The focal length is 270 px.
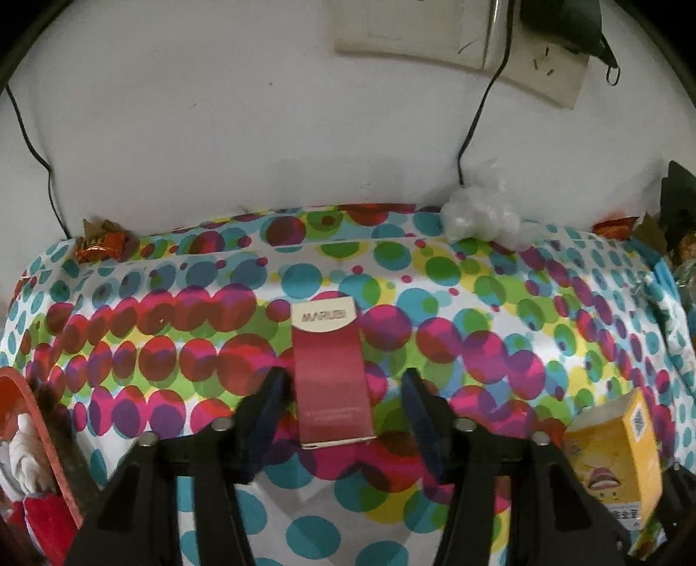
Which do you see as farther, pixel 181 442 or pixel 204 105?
pixel 204 105

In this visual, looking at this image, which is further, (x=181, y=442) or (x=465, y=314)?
(x=465, y=314)

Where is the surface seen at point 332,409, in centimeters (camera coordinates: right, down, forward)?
(-0.4, 4.0, 9.2)

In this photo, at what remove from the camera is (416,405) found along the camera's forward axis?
9.5 centimetres

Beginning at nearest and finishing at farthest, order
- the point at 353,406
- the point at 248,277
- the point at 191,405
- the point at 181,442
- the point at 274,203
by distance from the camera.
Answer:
the point at 181,442 < the point at 353,406 < the point at 191,405 < the point at 248,277 < the point at 274,203

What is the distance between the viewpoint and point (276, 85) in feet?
0.36

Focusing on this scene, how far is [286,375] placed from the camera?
115 mm

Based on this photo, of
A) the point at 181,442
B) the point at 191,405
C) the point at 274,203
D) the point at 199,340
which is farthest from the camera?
the point at 274,203

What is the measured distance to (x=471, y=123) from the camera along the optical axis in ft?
0.43

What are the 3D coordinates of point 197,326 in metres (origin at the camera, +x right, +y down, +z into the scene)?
(-0.085, 0.016, 0.139)

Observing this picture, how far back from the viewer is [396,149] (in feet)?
0.50

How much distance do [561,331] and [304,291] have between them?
175 mm

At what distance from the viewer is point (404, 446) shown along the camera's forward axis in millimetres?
109

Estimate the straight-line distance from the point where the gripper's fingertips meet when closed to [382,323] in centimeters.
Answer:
3.3

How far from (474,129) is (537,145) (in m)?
0.06

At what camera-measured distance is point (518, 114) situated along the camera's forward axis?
0.12 m

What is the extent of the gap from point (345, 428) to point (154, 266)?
0.18 meters

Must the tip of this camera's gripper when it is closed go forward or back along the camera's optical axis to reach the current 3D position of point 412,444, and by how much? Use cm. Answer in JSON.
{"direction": "back", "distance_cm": 2.2}

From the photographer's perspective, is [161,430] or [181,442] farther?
[161,430]

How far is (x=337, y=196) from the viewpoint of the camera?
183 mm

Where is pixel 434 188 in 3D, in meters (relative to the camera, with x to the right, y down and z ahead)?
(0.068, -0.083, 0.178)

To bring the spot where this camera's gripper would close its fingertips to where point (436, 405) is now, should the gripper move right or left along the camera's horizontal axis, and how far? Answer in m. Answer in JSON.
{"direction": "right", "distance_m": 0.033}

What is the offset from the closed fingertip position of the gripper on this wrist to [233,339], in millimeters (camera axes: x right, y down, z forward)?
(-60, -13, 6)

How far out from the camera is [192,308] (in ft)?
0.48

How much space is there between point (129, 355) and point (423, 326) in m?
0.18

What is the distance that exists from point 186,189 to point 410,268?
17.0 centimetres

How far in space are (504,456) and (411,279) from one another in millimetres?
114
